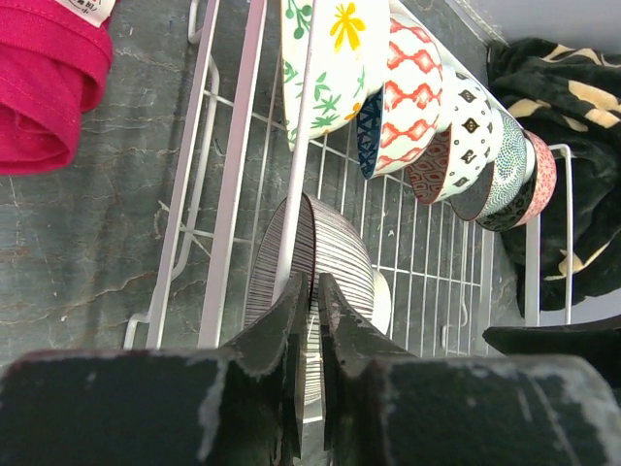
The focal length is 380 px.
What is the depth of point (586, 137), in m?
0.523
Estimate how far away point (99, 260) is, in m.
0.217
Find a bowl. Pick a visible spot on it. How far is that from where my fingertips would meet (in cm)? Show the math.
Where the fingertips would meet: pixel (310, 281), depth ≈ 14.9 cm
Bowl: pixel (398, 118), depth ≈ 22.8 cm
Ahead = object depth - fingertip depth = 22.8 - 14.9 = 7.9 cm
Right of the fingertips ≈ 5.2 cm
Down from the fingertips ≈ -8.7 cm
Distance = √(ahead² + right² + down²) = √(7.9² + 5.2² + (-8.7)²) = 12.9 cm
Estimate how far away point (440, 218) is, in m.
0.496
